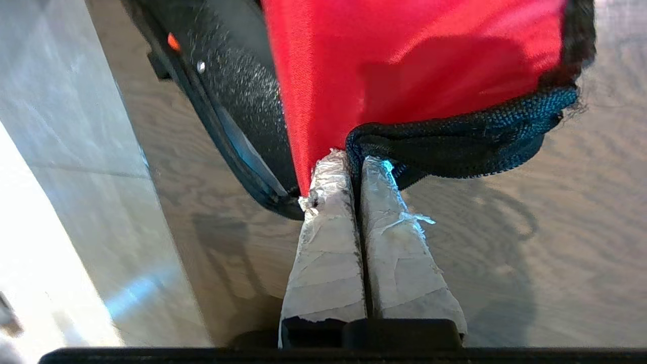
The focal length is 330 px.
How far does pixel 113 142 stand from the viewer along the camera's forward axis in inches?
24.90

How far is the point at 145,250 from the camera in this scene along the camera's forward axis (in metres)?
0.76

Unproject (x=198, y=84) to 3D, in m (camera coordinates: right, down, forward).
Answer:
(-0.107, -0.085, 0.274)

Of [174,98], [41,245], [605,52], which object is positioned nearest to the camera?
[605,52]

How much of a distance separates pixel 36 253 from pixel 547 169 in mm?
1571

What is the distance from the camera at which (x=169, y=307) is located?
83.7cm

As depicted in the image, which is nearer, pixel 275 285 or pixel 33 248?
pixel 275 285

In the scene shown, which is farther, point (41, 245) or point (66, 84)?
point (41, 245)

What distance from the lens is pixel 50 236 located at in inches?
40.85

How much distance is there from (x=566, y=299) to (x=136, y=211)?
75.6cm

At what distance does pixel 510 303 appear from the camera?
0.39 m

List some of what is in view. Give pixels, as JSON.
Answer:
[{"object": "red lid", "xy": [404, 66]}]

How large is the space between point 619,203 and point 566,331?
0.552ft

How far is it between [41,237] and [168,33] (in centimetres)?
118.9

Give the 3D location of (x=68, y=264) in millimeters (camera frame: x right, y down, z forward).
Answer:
(-847, 260, 1067)

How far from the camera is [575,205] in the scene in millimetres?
311

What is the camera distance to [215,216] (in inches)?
22.98

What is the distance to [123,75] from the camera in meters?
0.54
